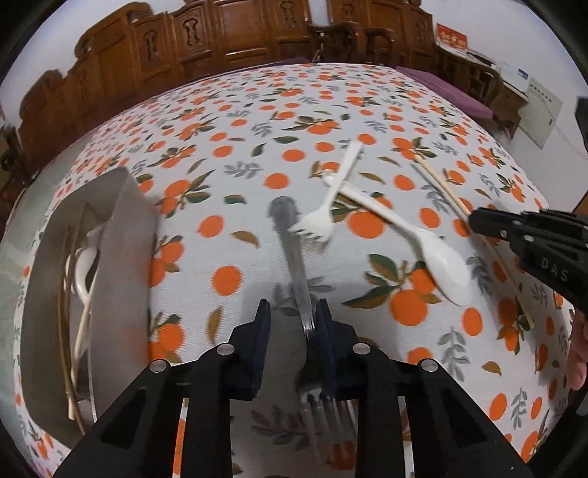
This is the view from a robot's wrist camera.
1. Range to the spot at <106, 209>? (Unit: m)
0.167m.
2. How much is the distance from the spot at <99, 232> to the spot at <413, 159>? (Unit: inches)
13.5in.
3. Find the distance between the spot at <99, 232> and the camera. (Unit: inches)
6.8in.
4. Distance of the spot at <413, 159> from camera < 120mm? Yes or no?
No.
